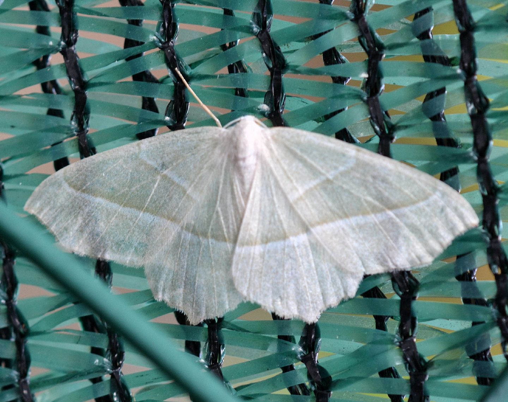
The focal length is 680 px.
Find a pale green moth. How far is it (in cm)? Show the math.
Location: (250, 216)
Edges: (25, 207), (476, 222)
Size in pixels = sqrt((476 - 25)**2 + (222 - 207)**2) = 451 px
Physical size ~ 3.5 cm
Distance from the camera = focal length * physical size / size in pixels = 680 * 3.5 / 451 = 5.3 cm
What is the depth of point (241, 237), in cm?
5.2
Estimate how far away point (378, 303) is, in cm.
5.5
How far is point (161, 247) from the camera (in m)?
0.054
